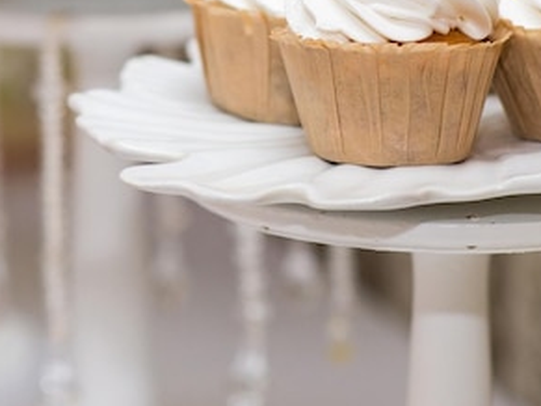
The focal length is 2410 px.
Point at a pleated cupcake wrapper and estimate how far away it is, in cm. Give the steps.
Location: (391, 97)
Endpoints: (296, 95), (484, 99)
Apparent span = √((484 - 296)² + (99 - 95)²) = 188 px
Physical span ≈ 5.5 cm
Depth = focal length × physical span / apparent span = 2410 × 5.5 / 188 = 70.5 cm
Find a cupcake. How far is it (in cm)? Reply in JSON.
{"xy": [393, 32], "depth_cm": 70.7}
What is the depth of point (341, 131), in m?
0.71
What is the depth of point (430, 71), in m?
0.70
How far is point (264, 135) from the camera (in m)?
0.75
